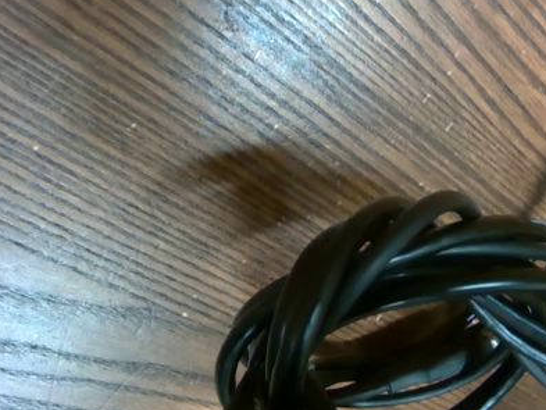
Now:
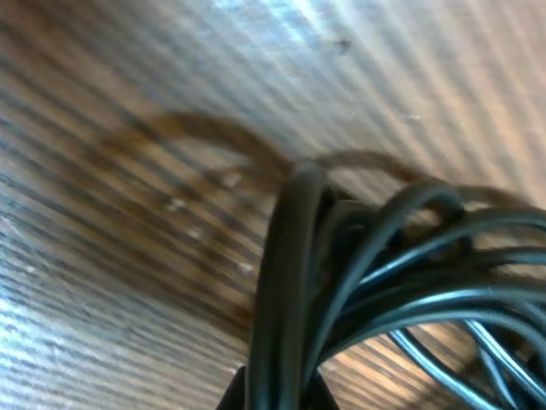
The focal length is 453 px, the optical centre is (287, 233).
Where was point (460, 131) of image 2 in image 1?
[414, 12]
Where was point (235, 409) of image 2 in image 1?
on the gripper
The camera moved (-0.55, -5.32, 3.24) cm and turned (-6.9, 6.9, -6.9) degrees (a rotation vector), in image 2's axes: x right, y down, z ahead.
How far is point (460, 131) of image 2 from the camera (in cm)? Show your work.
Match in image 1: (414, 12)
Lens distortion: small
With the camera's turn undone = (414, 12) rotated by (6.9, -6.9, 6.9) degrees = (393, -37)
Parallax in y = -37 - 131 = -168 px
Pixels from centre = -37 - 233 = -270 px
Depth = (focal length * move down - pixels from centre * move ahead) / parallax = (453 * (-5.32) - (-270) * 3.24) / (-168) = (-2409.96 - (-874.8)) / (-168) = -1535.16 / (-168) = 9.1 cm
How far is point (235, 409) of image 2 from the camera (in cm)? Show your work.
Match in image 1: it moves with the camera, so can't triangulate
Depth by eye: about 7.3 cm
